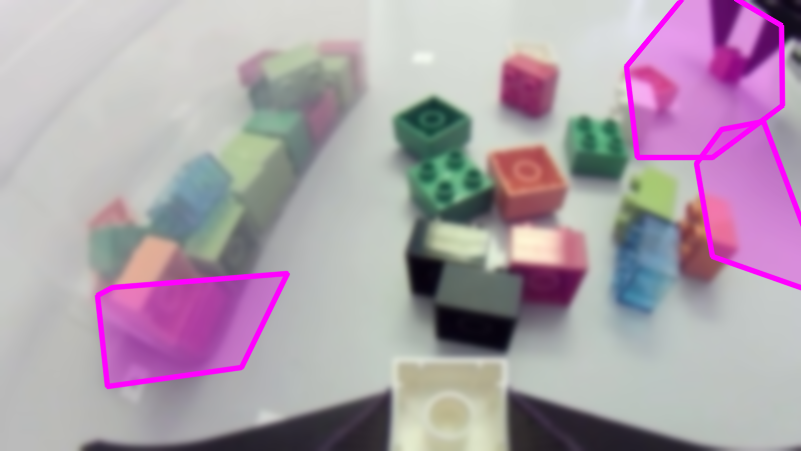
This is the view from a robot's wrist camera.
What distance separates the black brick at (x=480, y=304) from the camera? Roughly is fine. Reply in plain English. I'd estimate 6 inches.
